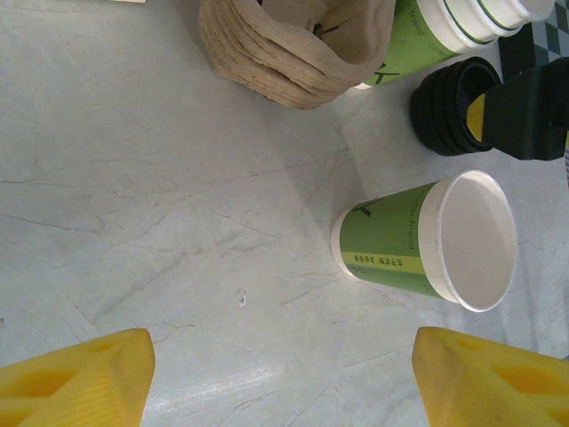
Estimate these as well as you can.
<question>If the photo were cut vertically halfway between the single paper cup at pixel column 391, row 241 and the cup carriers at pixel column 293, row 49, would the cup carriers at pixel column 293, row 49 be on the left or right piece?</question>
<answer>left</answer>
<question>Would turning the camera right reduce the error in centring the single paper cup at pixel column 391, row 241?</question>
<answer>yes</answer>
